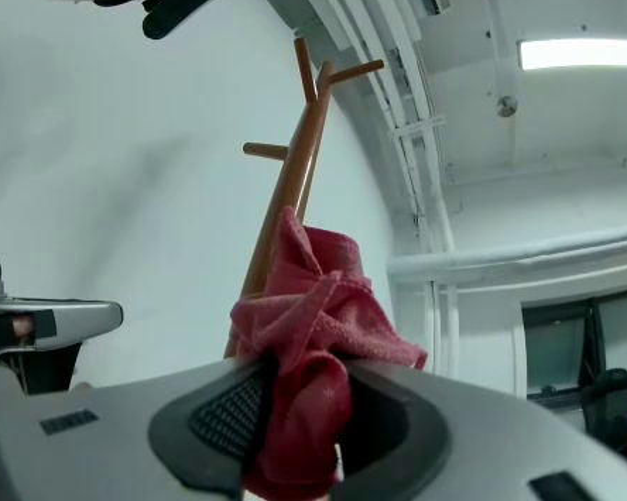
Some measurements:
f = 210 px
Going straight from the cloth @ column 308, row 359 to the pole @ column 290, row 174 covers 151 millimeters.
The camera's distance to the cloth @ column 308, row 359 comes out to 81 millimeters.
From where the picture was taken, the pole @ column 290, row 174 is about 181 millimeters away.
